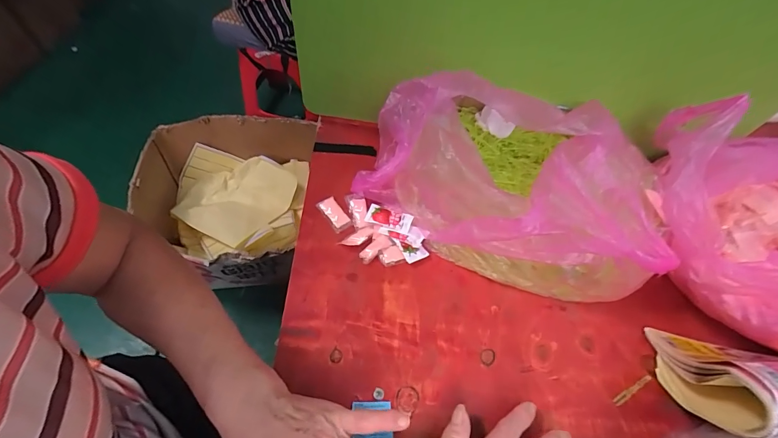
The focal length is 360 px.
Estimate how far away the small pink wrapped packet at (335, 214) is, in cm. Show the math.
Edges: (323, 200), (345, 228)
Physical size ≈ 4.6 cm
Size in pixels = √((345 - 323)² + (228 - 200)²) = 36 px
Depth = focal length · physical size / size in pixels = 360 · 4.6 / 36 = 46.0 cm
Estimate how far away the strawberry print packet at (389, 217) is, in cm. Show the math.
Edges: (367, 211), (411, 225)
Physical size ≈ 5.7 cm
Size in pixels = √((411 - 367)² + (225 - 211)²) = 46 px
Depth = focal length · physical size / size in pixels = 360 · 5.7 / 46 = 44.6 cm
